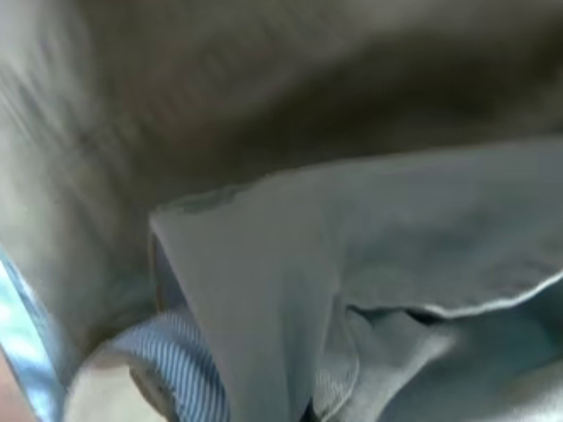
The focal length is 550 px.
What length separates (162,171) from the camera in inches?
9.48

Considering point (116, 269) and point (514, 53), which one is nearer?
point (116, 269)

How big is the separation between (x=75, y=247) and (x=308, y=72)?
12.9 centimetres

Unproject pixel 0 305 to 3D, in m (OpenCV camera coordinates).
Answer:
(-0.121, 0.040, 0.232)

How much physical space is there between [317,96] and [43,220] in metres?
0.133

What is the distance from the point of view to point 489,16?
0.275 meters

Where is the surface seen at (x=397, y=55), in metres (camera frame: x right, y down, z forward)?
(0.055, -0.074, 0.267)

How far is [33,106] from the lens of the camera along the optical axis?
8.71 inches

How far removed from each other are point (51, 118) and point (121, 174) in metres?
0.035

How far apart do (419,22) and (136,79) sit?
13.4 centimetres

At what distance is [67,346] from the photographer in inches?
9.18

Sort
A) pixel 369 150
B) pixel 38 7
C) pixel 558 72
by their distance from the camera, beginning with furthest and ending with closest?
pixel 558 72
pixel 369 150
pixel 38 7

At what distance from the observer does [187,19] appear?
0.776 feet

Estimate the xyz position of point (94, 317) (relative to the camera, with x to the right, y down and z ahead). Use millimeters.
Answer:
(-80, 46, 233)

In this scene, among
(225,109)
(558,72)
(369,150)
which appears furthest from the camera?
(558,72)

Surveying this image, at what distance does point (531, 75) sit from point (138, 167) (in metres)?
0.201

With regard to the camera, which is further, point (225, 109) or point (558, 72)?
point (558, 72)

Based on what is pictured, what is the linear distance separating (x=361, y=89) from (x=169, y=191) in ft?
0.337

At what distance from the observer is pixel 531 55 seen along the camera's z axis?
11.18 inches

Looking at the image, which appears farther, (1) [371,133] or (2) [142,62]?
(1) [371,133]

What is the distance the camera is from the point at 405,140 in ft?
0.889

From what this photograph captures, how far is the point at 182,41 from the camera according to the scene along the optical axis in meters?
0.237

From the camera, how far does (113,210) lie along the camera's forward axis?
234mm
